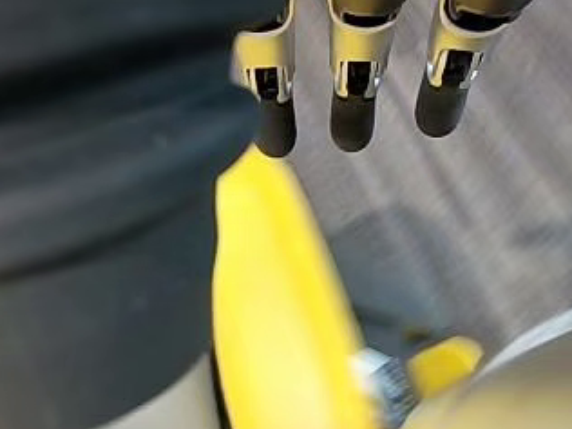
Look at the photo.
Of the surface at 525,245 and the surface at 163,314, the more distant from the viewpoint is the surface at 525,245.
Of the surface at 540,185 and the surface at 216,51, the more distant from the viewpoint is the surface at 540,185.
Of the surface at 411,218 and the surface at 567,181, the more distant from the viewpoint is the surface at 411,218.
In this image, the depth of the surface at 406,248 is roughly 66.1 centimetres.
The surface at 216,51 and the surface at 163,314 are 3.0 centimetres apart.
